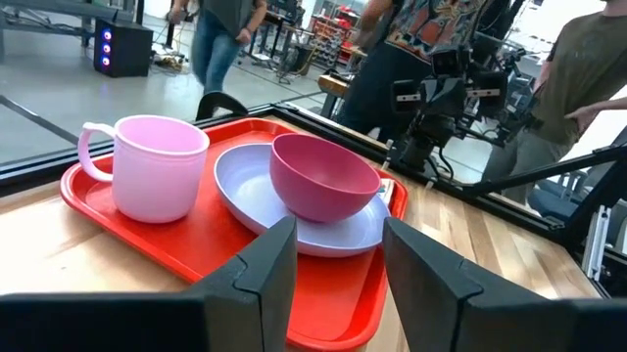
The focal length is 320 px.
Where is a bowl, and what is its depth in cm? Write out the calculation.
Location: (331, 195)
Endpoints: (270, 157), (366, 204)
Apparent span = √((366 - 270)² + (204 - 157)²) = 107 px
Real span ≈ 12.5 cm
Distance = focal length × real span / apparent span = 320 × 12.5 / 107 = 37.4 cm
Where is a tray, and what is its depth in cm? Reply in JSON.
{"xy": [190, 244], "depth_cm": 31.9}
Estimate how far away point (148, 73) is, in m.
3.646
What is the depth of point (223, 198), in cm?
35.6
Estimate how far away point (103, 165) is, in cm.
36.2
